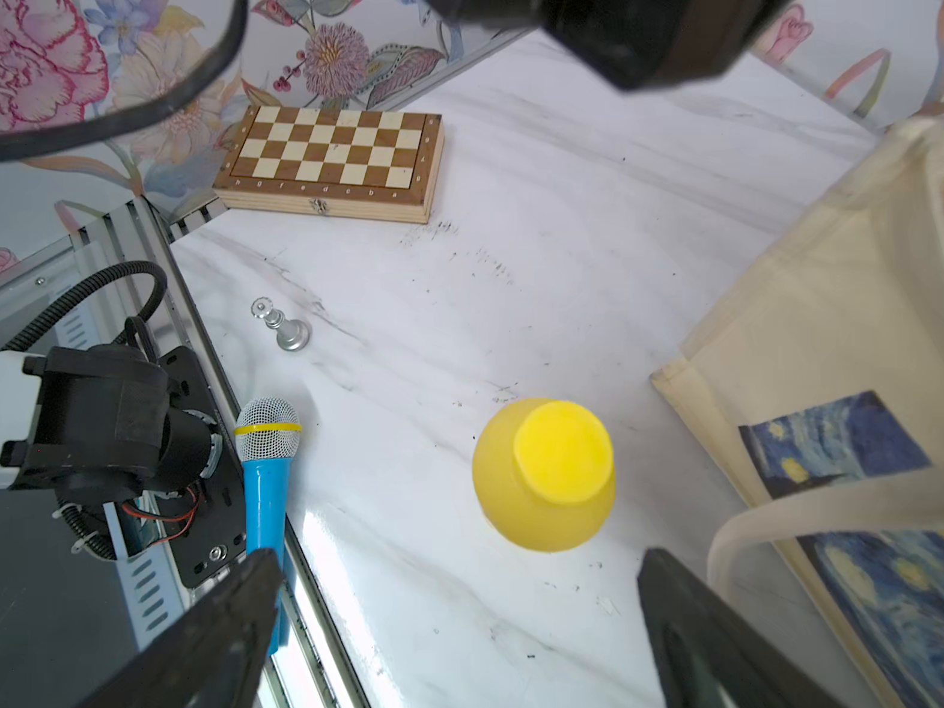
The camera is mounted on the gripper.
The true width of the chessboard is 12.3 centimetres.
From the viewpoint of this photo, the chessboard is 44.1 centimetres away.
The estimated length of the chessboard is 24.3 centimetres.
